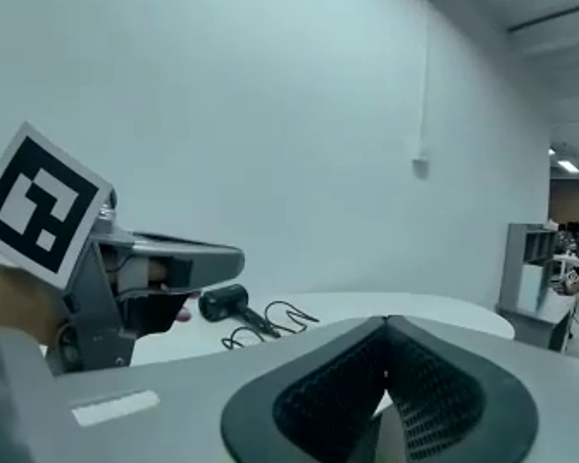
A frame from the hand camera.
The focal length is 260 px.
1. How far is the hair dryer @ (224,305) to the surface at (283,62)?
Approx. 29.7 in
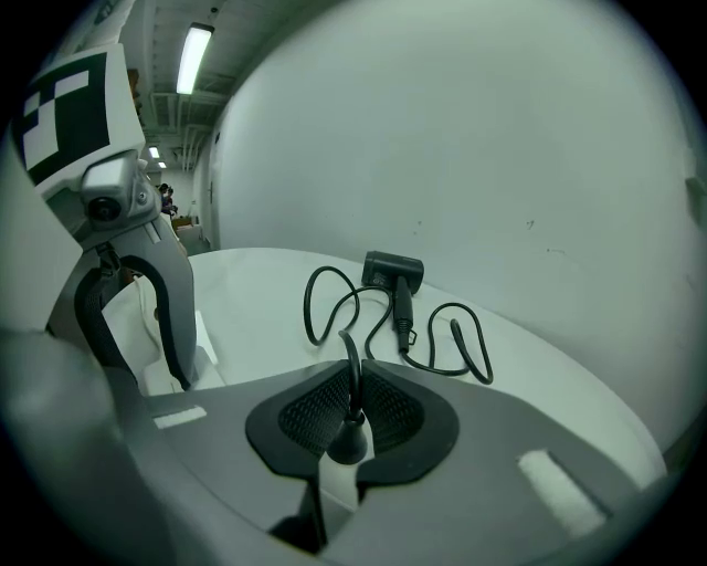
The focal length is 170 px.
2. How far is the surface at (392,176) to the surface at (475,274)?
Approx. 12.7 in
